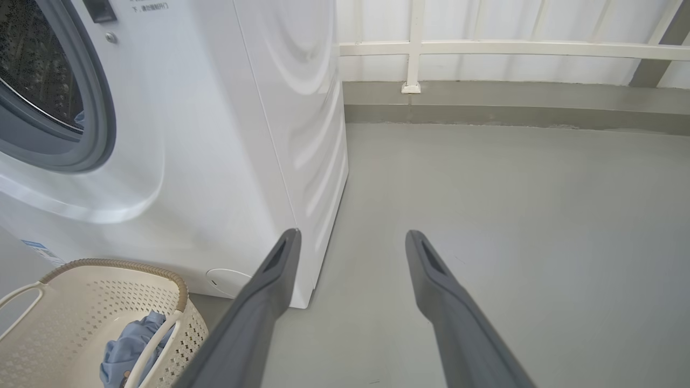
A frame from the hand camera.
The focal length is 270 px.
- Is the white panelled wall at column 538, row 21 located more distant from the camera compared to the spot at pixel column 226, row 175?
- yep
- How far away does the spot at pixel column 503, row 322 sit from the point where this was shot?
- approx. 40.9 centimeters
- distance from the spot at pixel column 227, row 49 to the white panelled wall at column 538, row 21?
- approx. 100.8 centimeters
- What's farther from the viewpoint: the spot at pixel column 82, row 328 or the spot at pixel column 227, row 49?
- the spot at pixel column 82, row 328
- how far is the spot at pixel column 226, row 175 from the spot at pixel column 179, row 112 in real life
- approx. 6.9 centimeters
